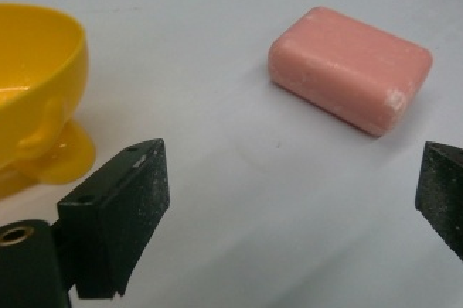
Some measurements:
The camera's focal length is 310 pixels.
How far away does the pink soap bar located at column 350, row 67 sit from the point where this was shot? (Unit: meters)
0.151
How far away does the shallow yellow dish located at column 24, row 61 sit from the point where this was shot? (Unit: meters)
0.136
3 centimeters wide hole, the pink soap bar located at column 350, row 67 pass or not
No.
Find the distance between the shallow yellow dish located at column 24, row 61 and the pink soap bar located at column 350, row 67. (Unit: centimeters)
15.0
